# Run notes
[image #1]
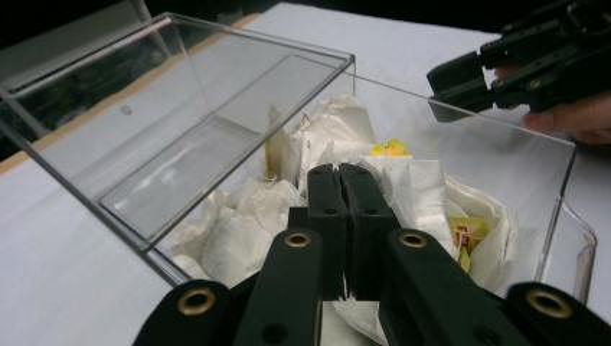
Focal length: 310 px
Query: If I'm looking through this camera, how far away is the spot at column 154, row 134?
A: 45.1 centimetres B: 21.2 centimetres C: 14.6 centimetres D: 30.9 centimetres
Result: D
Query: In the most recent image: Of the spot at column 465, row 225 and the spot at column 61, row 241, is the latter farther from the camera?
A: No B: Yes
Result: B
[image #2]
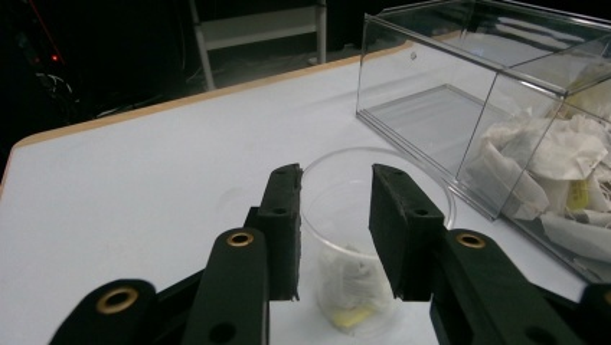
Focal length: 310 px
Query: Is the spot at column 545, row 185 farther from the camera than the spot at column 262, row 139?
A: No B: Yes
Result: A
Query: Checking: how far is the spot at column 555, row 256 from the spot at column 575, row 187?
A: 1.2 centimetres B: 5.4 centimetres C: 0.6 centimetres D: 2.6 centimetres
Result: B
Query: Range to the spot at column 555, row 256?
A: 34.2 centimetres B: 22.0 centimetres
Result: B
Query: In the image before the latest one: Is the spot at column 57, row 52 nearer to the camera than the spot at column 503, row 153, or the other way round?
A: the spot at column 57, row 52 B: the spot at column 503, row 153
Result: B
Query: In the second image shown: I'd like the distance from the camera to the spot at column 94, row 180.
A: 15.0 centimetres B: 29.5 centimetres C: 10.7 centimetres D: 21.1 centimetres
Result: B
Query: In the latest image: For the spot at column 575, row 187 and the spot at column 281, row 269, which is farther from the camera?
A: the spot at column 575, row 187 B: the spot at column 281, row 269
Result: A
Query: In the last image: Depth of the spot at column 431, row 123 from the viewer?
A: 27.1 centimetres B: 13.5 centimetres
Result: A
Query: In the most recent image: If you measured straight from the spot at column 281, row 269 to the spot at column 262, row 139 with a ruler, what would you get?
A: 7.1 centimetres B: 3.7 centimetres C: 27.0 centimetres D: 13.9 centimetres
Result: C
